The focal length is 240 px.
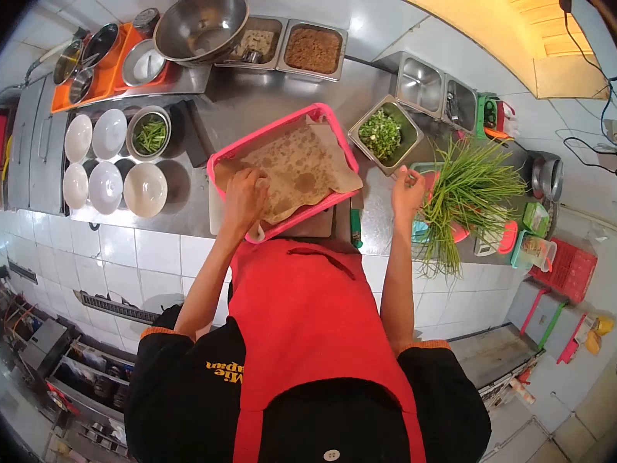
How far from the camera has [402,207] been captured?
1.569ft

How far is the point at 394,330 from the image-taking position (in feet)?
1.428

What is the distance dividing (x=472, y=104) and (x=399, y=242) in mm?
688

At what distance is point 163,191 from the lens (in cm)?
56.2

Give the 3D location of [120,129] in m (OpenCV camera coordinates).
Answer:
(-0.547, -0.296, 0.477)

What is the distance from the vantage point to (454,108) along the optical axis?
0.608 m

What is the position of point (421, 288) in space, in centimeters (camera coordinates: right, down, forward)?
(100.0, 50.1, 189.4)

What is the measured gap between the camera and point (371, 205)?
0.717 meters

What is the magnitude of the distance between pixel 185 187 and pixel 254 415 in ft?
1.985

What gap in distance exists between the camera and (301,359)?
0.230 m

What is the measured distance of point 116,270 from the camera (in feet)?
4.898

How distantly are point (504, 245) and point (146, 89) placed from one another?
4.764 ft

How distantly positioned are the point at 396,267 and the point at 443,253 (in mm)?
237

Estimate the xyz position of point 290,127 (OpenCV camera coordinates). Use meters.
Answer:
(-0.049, -0.274, 0.584)

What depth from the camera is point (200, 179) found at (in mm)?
607

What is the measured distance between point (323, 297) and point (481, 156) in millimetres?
578

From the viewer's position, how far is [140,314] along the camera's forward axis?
1626 mm

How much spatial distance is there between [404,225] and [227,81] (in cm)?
63.4
